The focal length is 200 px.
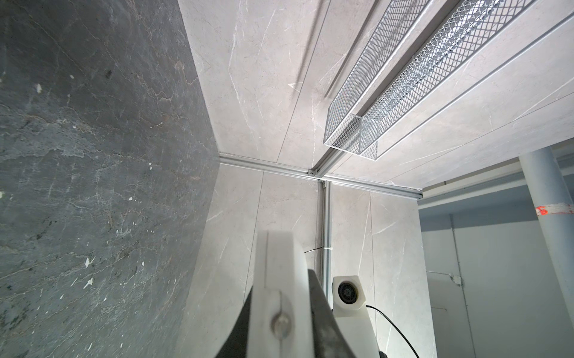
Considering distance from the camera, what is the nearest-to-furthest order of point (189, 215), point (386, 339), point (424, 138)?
point (189, 215) < point (424, 138) < point (386, 339)

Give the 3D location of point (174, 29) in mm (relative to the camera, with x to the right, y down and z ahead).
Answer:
(-166, -194, 297)

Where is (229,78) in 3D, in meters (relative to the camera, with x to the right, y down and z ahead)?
(-0.131, -0.197, 0.460)

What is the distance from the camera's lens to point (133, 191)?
0.263 meters

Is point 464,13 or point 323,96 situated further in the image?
point 323,96

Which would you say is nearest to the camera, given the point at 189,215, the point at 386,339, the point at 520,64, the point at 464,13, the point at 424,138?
the point at 464,13

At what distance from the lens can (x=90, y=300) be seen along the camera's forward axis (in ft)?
0.720

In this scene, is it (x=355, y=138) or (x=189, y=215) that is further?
(x=189, y=215)

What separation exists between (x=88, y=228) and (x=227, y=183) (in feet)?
2.105

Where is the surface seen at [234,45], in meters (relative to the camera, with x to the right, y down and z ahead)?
(-0.100, -0.223, 0.385)

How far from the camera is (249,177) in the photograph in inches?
34.17

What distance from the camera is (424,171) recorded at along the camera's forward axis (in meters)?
0.779

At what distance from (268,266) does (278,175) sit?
0.831m

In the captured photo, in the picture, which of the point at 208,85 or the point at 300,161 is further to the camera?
the point at 300,161

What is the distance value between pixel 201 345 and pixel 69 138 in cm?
75.4

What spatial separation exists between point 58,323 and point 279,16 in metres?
0.444

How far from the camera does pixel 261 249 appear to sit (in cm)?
6.7

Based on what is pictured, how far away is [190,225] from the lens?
540 millimetres

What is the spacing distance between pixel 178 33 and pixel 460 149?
0.774 m

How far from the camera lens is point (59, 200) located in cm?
16.6

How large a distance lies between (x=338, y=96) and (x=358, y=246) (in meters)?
0.647

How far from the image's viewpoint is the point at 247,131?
2.166 feet

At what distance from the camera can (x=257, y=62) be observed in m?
0.414
